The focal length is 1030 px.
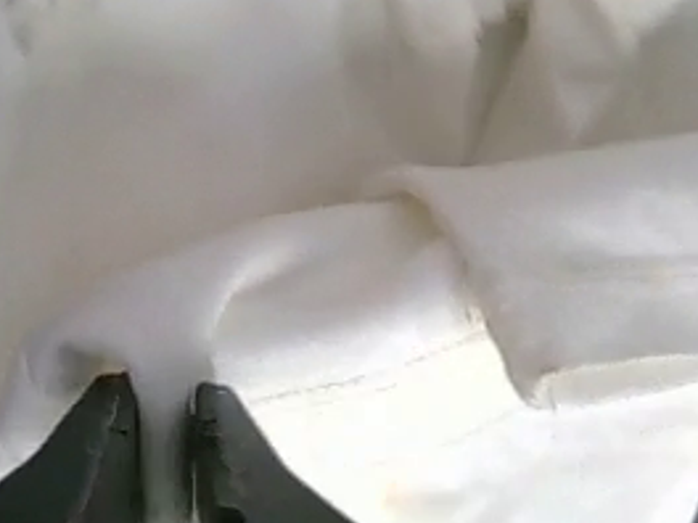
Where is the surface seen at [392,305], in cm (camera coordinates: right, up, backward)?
(0.7, -0.7, -17.2)

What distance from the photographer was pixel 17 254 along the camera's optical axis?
0.653 feet

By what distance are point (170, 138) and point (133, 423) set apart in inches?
3.11

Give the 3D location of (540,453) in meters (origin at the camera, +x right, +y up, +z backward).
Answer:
(0.048, -0.050, -0.278)

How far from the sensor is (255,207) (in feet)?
0.703

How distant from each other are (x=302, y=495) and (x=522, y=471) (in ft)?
0.626

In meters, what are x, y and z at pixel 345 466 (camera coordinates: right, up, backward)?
(-0.001, -0.044, -0.224)

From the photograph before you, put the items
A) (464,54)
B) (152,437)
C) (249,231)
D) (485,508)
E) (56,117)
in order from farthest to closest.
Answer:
1. (485,508)
2. (464,54)
3. (56,117)
4. (249,231)
5. (152,437)

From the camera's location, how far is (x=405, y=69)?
8.64 inches

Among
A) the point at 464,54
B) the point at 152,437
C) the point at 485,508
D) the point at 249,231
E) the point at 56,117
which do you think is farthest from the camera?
the point at 485,508

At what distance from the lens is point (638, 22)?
22.3 centimetres

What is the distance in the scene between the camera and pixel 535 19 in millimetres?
224

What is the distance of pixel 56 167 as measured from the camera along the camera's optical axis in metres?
0.195

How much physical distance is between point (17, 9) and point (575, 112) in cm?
11.9

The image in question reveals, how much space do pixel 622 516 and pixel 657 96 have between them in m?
0.129

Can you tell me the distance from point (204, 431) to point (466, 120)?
0.422 ft

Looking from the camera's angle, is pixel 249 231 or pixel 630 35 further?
pixel 630 35

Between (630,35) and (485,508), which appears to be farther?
(485,508)

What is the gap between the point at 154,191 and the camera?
204mm

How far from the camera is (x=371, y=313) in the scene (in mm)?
171

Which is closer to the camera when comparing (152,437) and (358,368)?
(152,437)

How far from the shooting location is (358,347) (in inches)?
6.72

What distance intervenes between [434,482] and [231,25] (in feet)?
0.423
